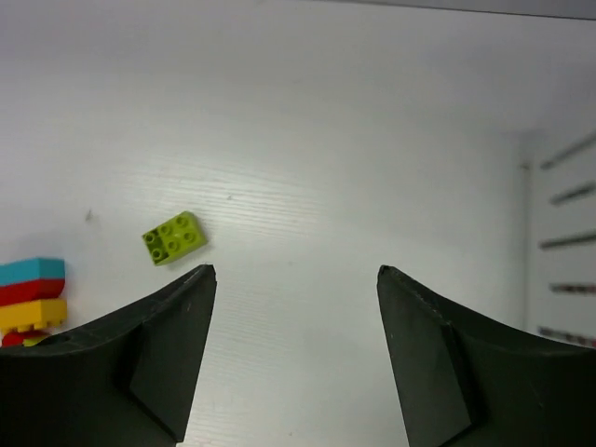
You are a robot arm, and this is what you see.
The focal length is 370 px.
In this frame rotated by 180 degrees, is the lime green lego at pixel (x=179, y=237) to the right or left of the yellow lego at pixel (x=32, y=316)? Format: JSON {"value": "left"}
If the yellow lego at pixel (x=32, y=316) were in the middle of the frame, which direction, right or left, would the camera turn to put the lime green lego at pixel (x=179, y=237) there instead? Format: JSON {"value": "right"}
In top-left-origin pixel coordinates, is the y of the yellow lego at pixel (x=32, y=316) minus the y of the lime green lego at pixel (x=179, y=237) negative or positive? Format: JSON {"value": "positive"}
